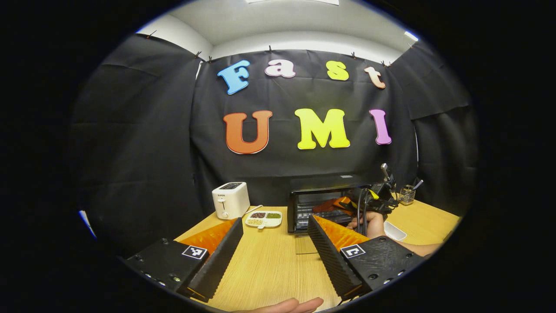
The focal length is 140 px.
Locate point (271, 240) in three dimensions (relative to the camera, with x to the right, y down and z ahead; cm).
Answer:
(-1.6, 32.1, 40.6)

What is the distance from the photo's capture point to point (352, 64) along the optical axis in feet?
2.553

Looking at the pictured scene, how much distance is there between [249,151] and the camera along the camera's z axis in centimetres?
81.3

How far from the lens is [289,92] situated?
0.838 m

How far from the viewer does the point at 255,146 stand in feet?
2.681

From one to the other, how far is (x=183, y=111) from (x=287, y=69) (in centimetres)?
79.9

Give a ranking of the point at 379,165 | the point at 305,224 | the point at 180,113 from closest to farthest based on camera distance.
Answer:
1. the point at 305,224
2. the point at 180,113
3. the point at 379,165

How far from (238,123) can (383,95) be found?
1176mm

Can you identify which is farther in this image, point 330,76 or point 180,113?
point 330,76

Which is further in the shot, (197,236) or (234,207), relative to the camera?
(234,207)

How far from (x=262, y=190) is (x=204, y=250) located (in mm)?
747

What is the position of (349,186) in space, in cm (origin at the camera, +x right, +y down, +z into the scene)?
(24.9, 10.5, 42.1)

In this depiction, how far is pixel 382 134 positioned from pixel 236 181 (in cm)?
106.8

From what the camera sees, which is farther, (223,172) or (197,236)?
(223,172)

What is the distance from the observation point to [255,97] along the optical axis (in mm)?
843

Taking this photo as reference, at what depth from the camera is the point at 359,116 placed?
0.794 metres

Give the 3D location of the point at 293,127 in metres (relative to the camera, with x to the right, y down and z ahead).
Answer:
(0.105, -0.221, 0.832)

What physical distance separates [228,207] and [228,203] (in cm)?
2.4

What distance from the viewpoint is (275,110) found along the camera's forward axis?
0.840m

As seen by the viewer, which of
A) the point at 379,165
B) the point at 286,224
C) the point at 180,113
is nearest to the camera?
the point at 286,224

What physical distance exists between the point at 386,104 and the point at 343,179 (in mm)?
883

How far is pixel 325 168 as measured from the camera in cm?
79.7

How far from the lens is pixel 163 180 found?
552mm
